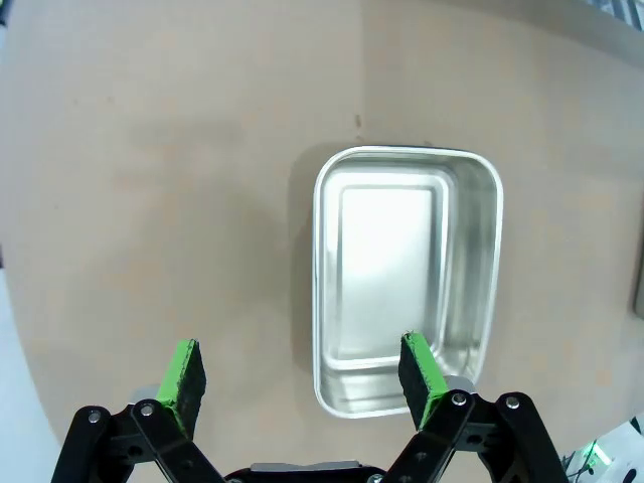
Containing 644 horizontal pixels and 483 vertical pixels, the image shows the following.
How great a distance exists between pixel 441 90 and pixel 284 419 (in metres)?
0.307

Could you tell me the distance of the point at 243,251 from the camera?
0.868 feet

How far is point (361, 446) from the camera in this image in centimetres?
31.9

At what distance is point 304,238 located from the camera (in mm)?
268

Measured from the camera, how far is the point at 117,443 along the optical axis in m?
0.083

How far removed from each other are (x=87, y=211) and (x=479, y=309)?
317 millimetres

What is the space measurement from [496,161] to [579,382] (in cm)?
30.3

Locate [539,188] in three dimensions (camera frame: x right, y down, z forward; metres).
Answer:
(0.195, -0.052, 0.284)

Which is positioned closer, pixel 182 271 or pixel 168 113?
pixel 168 113

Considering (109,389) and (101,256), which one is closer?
(101,256)

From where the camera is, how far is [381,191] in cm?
26.7

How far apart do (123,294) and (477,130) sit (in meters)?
0.312

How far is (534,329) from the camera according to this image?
0.316 m

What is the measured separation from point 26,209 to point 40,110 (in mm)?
83

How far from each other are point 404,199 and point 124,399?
0.977 ft

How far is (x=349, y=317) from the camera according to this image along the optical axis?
0.284 metres

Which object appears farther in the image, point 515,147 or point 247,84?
point 515,147

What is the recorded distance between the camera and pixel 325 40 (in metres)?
0.240

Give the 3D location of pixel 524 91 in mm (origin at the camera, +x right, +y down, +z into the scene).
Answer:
(177, -136, 264)

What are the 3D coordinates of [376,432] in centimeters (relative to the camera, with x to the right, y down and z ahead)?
(5.3, 17.8, 31.7)

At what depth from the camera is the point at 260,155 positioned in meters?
0.252
